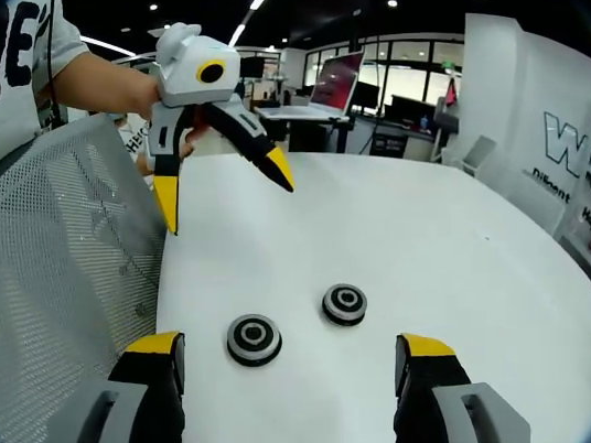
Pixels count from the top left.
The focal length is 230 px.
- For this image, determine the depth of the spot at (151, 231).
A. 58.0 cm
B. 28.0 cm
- B
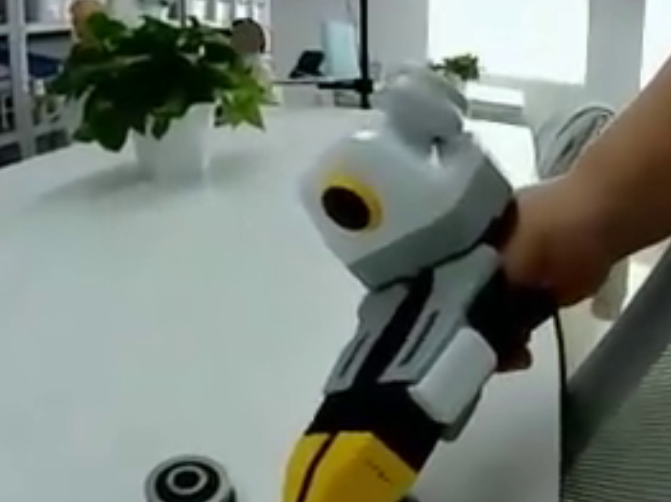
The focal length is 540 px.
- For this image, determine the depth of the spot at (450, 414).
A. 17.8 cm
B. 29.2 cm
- A
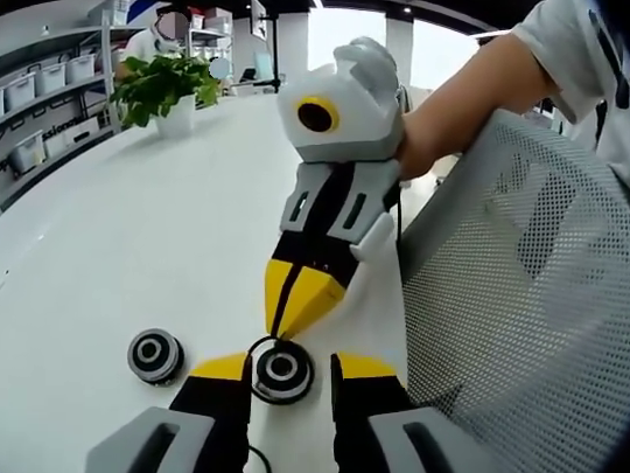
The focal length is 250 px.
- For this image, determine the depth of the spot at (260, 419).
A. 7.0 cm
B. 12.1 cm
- B
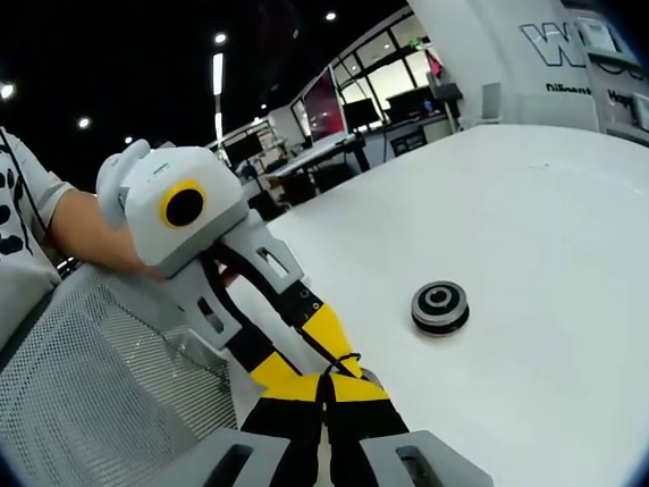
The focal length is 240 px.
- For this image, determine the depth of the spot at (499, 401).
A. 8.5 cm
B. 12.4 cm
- A
